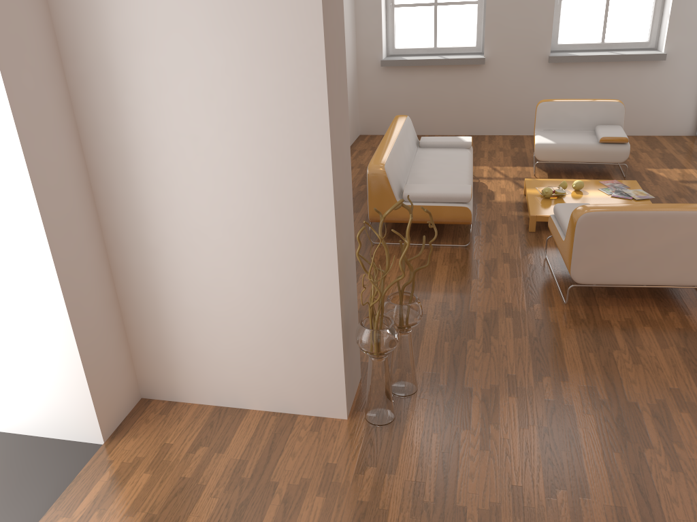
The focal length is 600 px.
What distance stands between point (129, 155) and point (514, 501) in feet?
7.13

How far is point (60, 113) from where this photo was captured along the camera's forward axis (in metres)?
2.49

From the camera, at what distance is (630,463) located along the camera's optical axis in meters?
2.62

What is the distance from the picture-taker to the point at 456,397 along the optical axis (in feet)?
10.1

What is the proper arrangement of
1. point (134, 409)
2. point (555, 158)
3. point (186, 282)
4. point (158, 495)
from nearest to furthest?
point (158, 495) < point (186, 282) < point (134, 409) < point (555, 158)

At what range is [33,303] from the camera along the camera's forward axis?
262 centimetres

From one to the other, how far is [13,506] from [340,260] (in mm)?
2349

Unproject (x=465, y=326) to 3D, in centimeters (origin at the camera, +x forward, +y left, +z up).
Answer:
(370, -72, -40)

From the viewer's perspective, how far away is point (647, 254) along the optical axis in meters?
3.63

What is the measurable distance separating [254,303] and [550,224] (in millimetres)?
2520

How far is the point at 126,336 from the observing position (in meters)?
3.05

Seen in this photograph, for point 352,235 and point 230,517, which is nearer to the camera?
point 230,517

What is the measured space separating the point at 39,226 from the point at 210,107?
84 cm

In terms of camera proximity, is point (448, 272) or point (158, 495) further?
point (448, 272)

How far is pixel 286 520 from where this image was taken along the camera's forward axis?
2.42m

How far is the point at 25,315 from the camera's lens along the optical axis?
266 centimetres

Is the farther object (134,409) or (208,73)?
(134,409)

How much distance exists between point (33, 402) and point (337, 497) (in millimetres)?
1534

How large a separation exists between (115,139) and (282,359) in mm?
1246

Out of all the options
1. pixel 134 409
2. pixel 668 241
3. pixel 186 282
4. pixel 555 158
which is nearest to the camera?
pixel 186 282

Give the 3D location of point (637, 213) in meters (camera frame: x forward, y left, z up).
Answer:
(3.54, -1.69, 0.28)

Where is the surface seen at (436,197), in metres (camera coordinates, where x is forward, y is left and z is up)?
(4.70, -0.69, 0.50)

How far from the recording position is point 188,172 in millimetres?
2581
